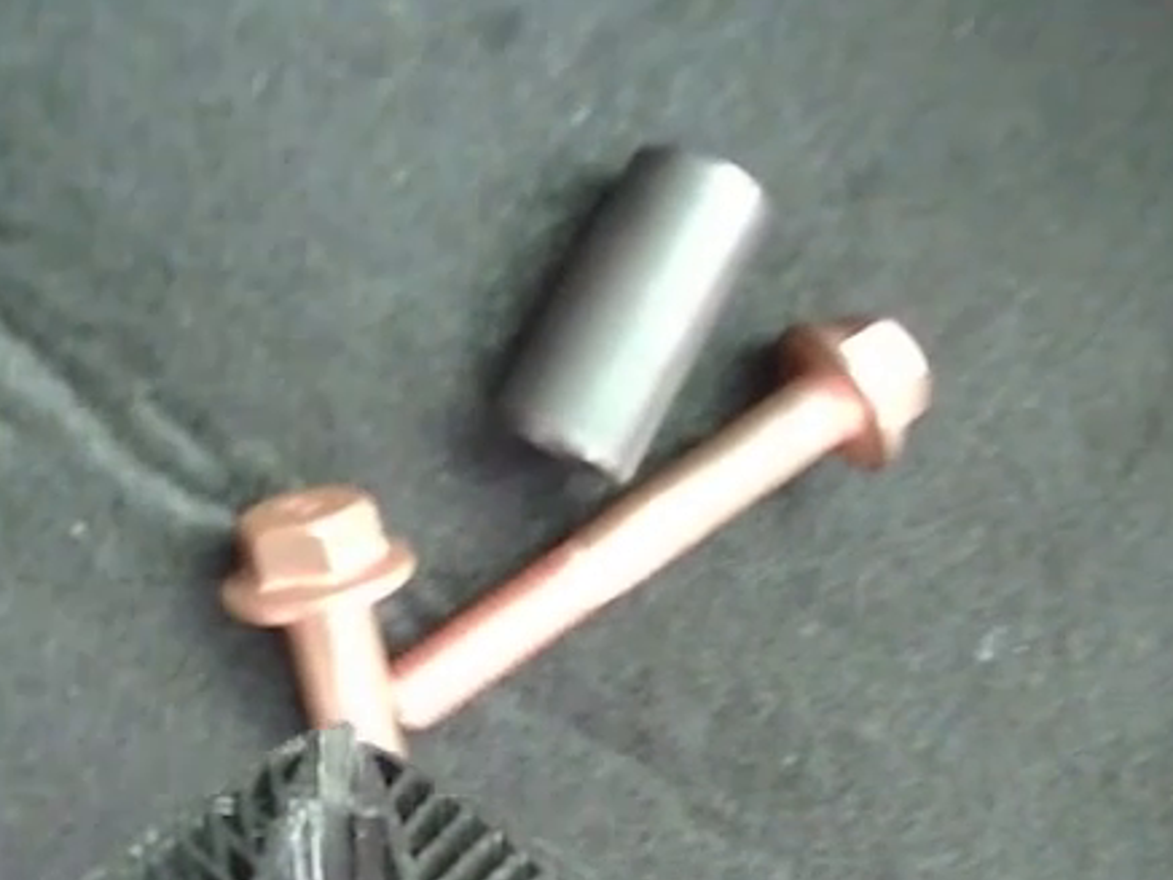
I need the length of the loose dark sleeve located at (637, 312). In centimeters, please.
3.6

Compared to 3 cm, is the loose dark sleeve located at (637, 312) wider? (Y/N)
N

dist the copper bolt located at (323, 567) to the loose dark sleeve located at (637, 312), in centimeters?
4.4

